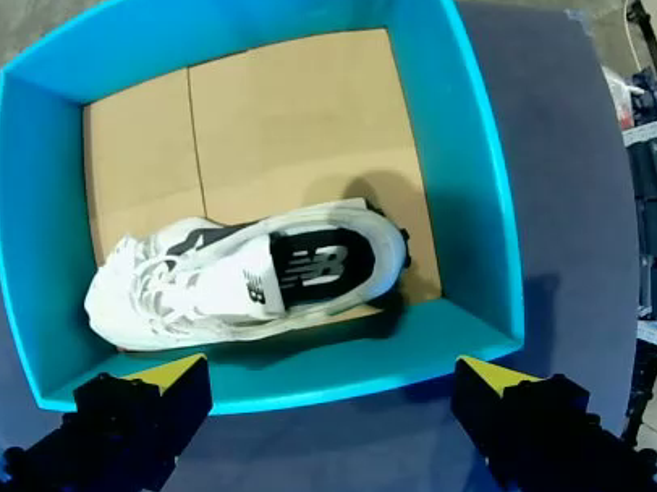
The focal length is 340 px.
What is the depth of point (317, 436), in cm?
32.3
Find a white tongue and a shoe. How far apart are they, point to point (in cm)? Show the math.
White tongue: pixel (237, 285), depth ≈ 22.2 cm
Shoe: pixel (198, 284), depth ≈ 22.9 cm
Offset in the image plane ≈ 3.2 cm
Depth offset = 22.9 − 22.2 = 0.7 cm
Distance = √(offset in the image plane² + depth offset²) = √(3.2² + 0.7²) = 3.3 cm
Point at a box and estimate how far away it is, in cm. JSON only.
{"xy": [230, 5], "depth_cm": 22.5}
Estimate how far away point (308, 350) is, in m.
0.257
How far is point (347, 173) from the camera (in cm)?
31.6
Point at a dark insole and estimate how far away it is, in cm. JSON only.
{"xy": [319, 264], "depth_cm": 27.2}
